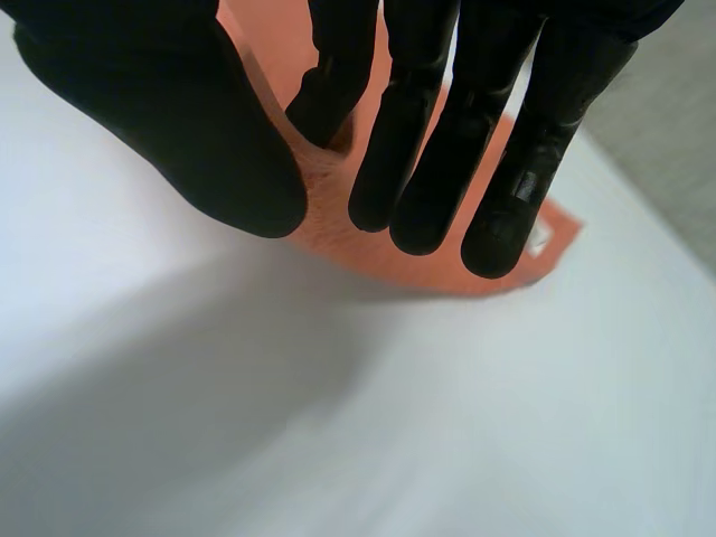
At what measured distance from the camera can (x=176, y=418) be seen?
0.666ft

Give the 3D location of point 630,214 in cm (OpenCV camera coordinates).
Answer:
(36.1, -6.6, 57.1)

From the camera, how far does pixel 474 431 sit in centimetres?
27.9

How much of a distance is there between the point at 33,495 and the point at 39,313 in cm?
7.5

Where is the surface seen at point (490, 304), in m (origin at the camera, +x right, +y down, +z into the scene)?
(0.104, 0.031, 0.337)

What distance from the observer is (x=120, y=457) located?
0.613 feet

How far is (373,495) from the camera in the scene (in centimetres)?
22.8

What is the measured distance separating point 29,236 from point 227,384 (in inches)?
4.67

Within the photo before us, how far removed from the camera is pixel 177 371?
21.3cm

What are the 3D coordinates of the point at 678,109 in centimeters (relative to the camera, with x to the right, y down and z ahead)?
(42.3, -20.3, 56.9)

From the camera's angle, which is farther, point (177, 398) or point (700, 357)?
point (700, 357)

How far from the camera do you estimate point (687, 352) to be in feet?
1.500

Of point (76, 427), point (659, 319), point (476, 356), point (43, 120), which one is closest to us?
point (76, 427)

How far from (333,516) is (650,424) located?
300mm

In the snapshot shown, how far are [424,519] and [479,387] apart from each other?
3.76 inches

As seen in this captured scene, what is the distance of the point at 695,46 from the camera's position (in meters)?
0.538

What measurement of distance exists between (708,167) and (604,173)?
126 millimetres

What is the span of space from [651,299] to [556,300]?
177 mm

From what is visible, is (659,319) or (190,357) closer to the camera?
(190,357)

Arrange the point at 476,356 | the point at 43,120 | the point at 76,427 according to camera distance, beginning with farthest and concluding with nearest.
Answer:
the point at 476,356, the point at 43,120, the point at 76,427

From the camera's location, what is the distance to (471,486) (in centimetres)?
25.8

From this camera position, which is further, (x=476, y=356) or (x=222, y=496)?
(x=476, y=356)

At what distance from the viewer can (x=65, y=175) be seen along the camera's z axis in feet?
0.759
